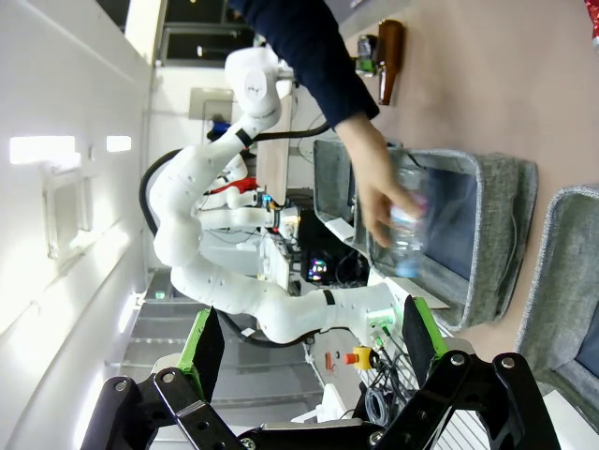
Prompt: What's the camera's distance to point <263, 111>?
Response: 0.727m

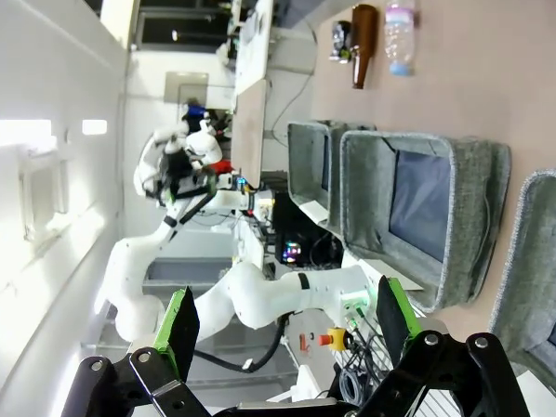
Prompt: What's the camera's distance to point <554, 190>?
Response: 0.242m

